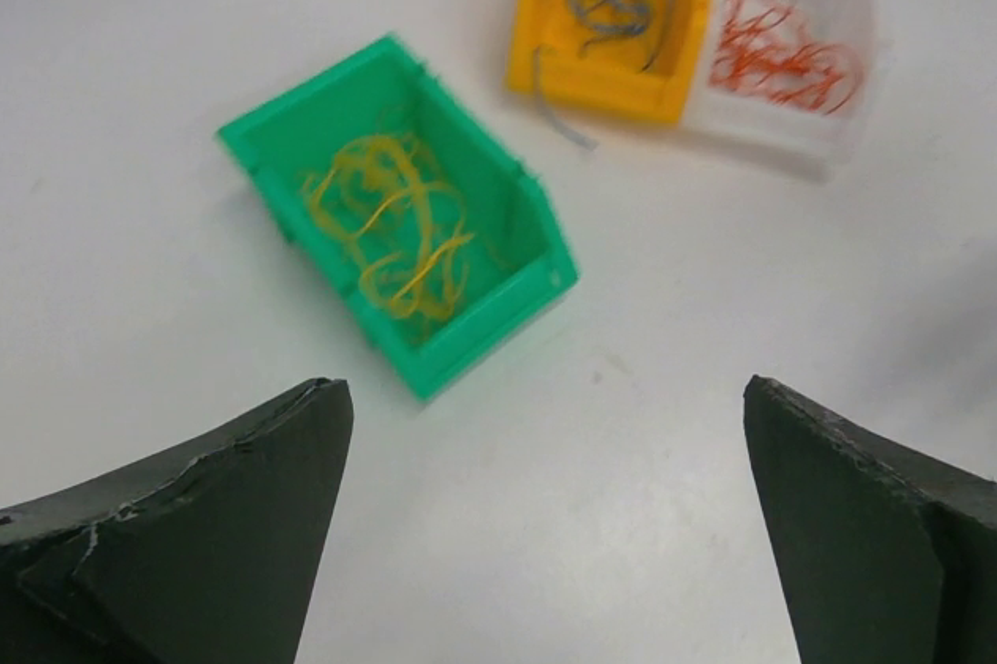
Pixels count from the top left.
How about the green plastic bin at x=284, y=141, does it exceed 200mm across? nope
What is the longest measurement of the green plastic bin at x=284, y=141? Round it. 19cm
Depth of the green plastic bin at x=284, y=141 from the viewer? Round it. 40cm
